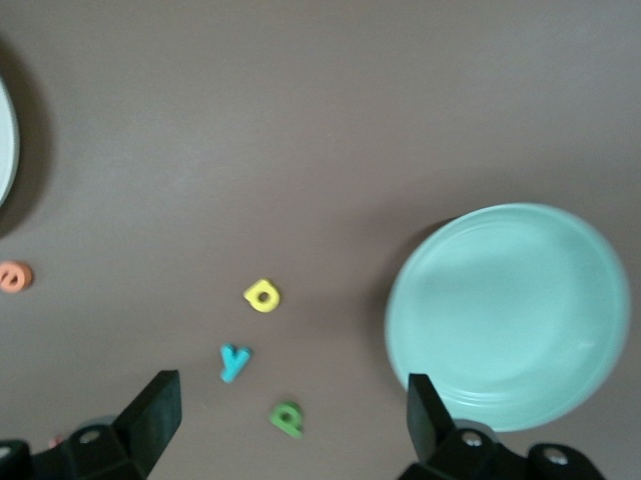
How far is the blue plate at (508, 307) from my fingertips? That's about 24.7 centimeters.
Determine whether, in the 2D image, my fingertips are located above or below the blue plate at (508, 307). The fingertips appear below the blue plate at (508, 307) in the 2D image.
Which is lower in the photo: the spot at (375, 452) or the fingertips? In the photo, the spot at (375, 452) appears lower than the fingertips.
